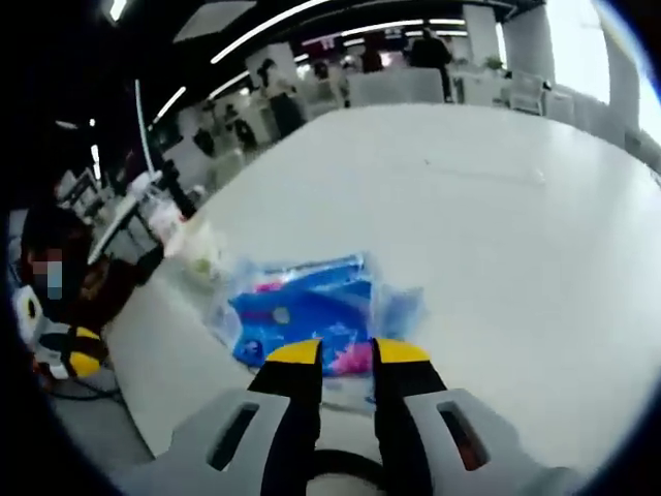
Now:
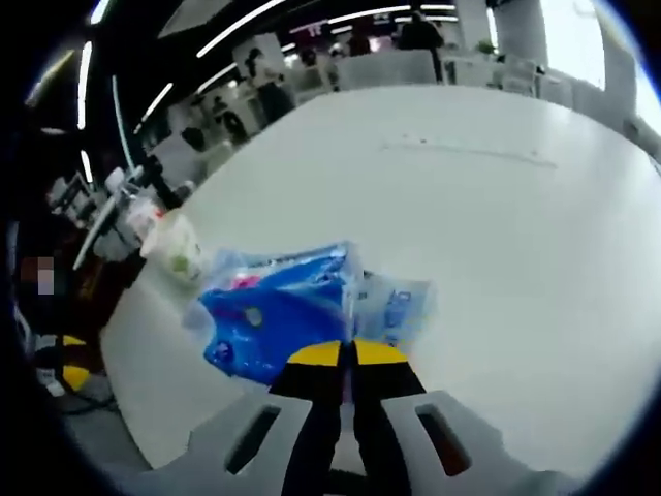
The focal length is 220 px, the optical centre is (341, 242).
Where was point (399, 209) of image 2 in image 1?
[404, 226]
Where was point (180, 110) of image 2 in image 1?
[191, 114]
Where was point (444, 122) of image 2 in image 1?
[449, 144]
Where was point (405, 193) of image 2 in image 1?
[410, 212]
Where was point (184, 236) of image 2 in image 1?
[209, 241]
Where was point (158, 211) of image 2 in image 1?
[181, 215]
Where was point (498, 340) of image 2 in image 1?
[486, 341]
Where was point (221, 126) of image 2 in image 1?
[232, 134]
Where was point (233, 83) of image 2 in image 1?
[246, 91]
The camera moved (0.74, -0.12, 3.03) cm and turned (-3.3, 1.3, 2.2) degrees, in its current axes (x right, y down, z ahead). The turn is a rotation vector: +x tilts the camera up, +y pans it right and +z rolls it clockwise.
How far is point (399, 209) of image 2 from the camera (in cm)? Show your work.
Match in image 1: (404, 226)
Lens distortion: small
Corrected for the turn = (404, 226) rotated by (3.3, -1.3, -2.2) degrees = (398, 211)
Parallax in y = 211 - 209 = 2 px, too small to triangulate
Depth by eye ≈ 22.8 cm
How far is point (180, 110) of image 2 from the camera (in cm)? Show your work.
Match in image 1: (191, 114)
Lens distortion: too large to triangulate
Depth by eye ≈ 285.6 cm
